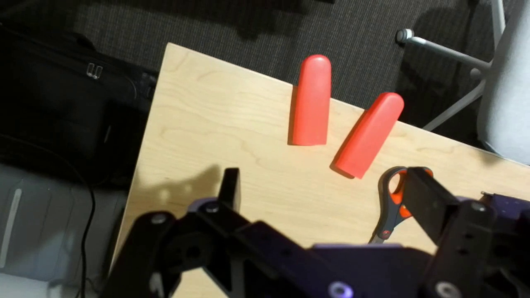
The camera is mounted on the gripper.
[request] Give a pixel on a pale wooden desk, and its distance along the optical axis in metres.
[reply] 248,123, 0.369m
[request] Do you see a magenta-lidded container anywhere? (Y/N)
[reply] N.
